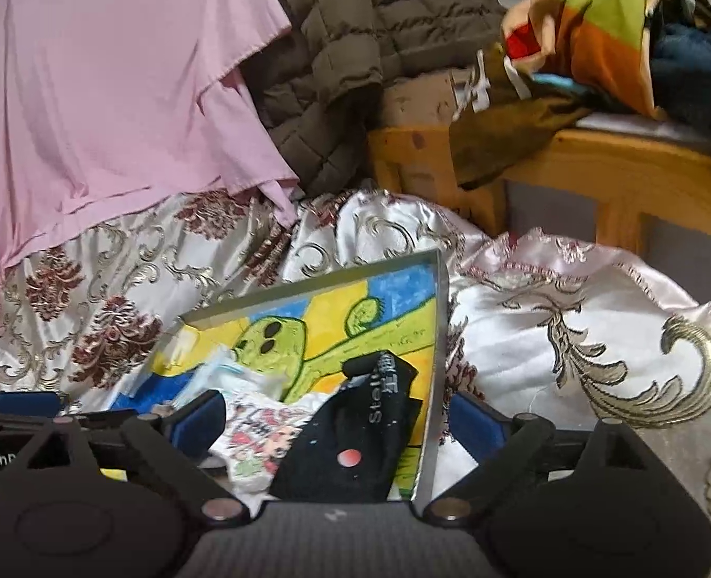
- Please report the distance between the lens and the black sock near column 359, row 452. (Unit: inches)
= 7.6
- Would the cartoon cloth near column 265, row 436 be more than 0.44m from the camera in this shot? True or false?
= false
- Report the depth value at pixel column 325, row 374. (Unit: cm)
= 33.4
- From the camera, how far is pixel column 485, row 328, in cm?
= 26.4
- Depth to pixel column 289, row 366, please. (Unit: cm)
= 36.5
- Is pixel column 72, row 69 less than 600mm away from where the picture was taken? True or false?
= false
